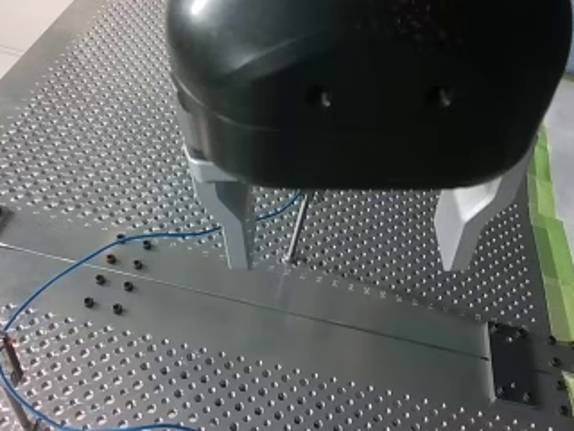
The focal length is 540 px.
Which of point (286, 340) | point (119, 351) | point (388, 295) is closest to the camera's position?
point (119, 351)

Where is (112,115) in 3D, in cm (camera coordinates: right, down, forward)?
(-24.5, -14.0, 78.4)

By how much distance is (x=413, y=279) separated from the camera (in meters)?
0.677

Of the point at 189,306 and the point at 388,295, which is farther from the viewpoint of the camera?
the point at 388,295

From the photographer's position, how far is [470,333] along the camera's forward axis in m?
0.637

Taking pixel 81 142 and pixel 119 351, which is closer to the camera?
pixel 119 351

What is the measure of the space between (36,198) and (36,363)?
217mm

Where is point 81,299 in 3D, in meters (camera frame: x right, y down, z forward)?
(-0.217, 0.088, 0.584)

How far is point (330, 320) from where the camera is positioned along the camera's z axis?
616 mm

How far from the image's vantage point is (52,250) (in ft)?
2.028

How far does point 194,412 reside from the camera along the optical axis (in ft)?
1.714

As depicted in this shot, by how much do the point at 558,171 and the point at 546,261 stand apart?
0.214 m

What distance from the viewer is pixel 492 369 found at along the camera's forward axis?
604 mm

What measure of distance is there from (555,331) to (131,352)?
1.632ft

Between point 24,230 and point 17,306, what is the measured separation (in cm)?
10.1

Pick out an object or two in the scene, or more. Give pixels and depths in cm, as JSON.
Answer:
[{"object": "thin post", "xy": [300, 225], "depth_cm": 62.2}]

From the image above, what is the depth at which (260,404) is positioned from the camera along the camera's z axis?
21.16 inches

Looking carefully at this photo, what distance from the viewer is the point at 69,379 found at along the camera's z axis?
1.721 feet
